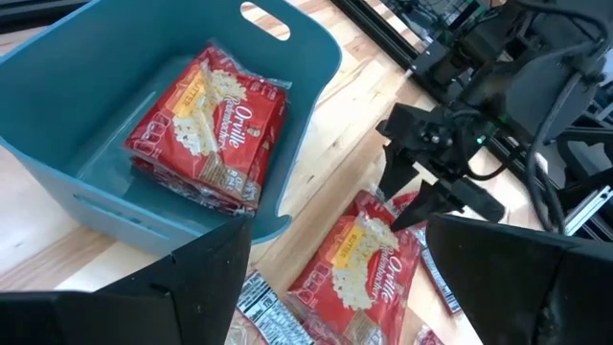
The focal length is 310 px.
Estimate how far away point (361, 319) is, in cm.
31.5
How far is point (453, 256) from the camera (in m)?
0.09
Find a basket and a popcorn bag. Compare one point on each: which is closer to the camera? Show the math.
Basket: pixel (88, 76), depth: about 24.5 cm
Popcorn bag: pixel (201, 140), depth: about 28.1 cm
Compare the depths: 24.5 < 28.1
Answer: basket
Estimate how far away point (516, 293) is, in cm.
6.7
